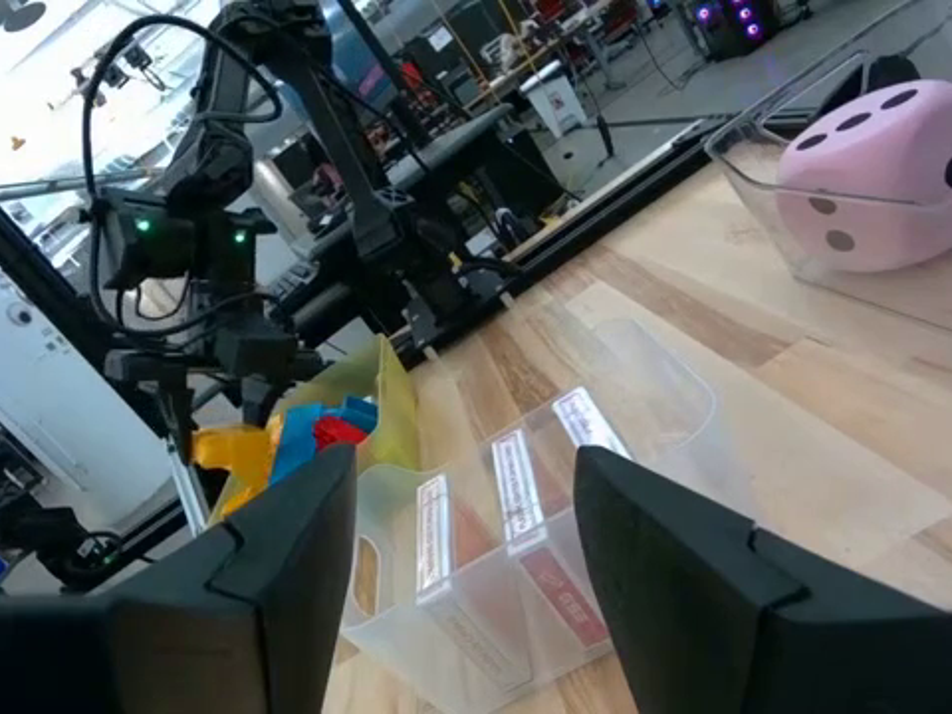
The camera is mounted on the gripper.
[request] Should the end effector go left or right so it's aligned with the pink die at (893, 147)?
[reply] right
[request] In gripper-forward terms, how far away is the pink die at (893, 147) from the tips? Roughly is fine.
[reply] approximately 0.26 meters
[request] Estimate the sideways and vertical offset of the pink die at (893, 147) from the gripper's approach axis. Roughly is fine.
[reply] right 0.24 meters, up 0.04 meters
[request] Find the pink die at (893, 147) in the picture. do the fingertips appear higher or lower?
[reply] lower
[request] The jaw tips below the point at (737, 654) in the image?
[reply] no
